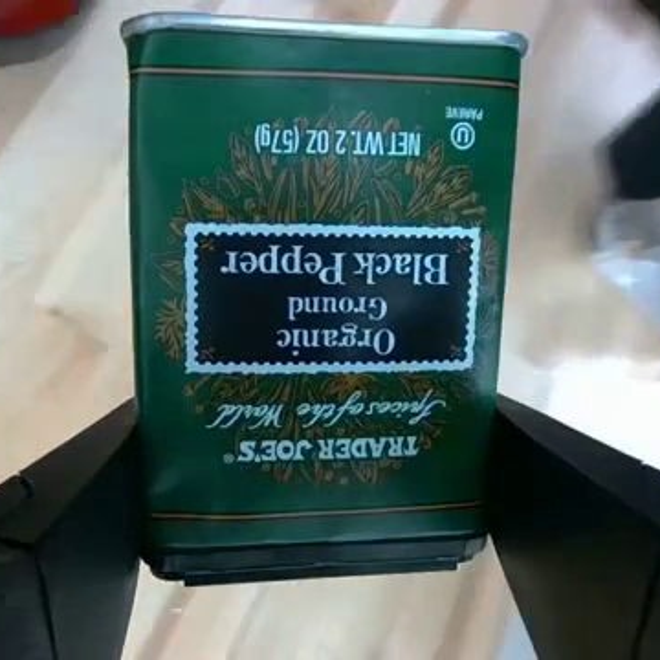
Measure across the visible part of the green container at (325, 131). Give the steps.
Physical span ≈ 5.4 cm
Opposite edges: (134, 294), (500, 315)
Apparent span = √((500 − 134)² + (315 − 294)²) = 367 px
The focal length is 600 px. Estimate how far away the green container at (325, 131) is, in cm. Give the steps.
Depth = focal length × physical span ÷ apparent span = 600 × 5.4 ÷ 367 = 8.8 cm
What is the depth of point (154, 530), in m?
0.089
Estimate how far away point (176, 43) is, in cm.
7.8
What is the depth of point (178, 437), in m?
0.087
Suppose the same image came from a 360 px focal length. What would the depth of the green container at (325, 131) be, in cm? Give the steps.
Depth = focal length × physical span ÷ apparent span = 360 × 5.4 ÷ 367 = 5.3 cm
